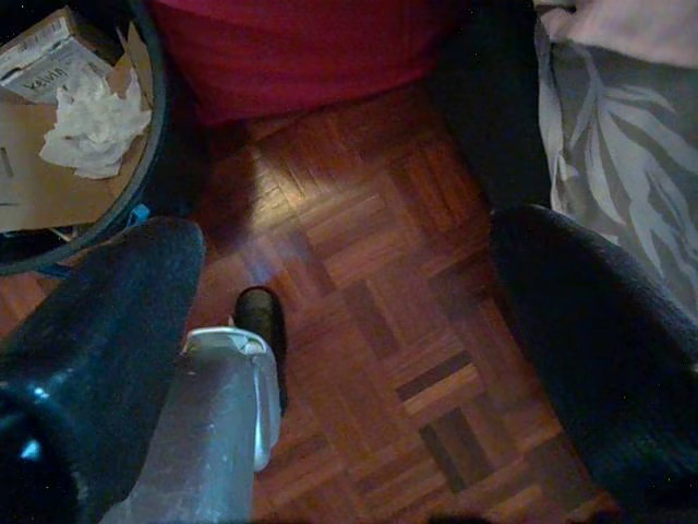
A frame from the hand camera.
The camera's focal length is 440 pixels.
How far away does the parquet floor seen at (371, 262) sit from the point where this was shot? 0.641 m.
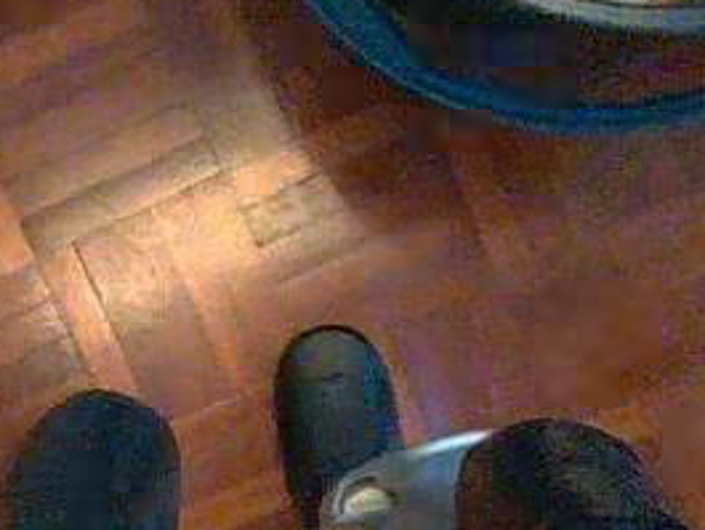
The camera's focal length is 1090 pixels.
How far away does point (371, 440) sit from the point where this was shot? 0.603 m.
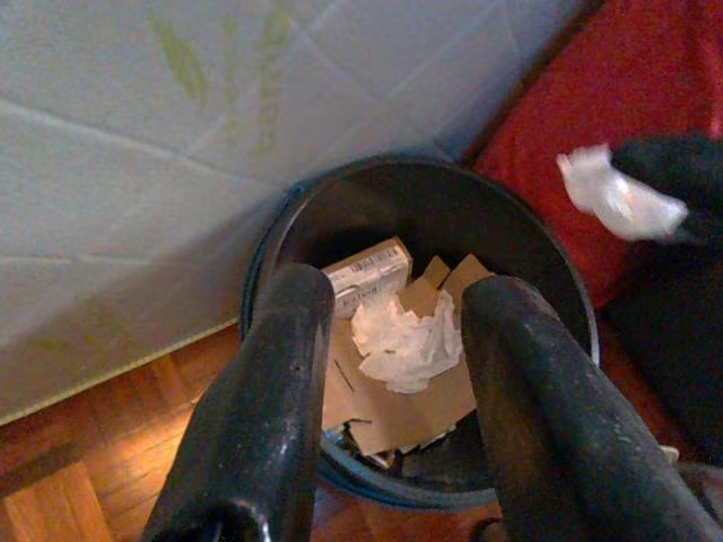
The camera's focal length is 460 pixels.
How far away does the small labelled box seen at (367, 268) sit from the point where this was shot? 0.495 m.
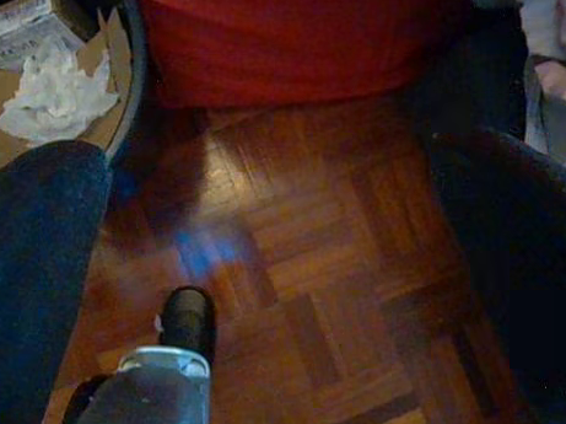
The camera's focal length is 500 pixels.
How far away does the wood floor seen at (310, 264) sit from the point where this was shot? 0.655 m.
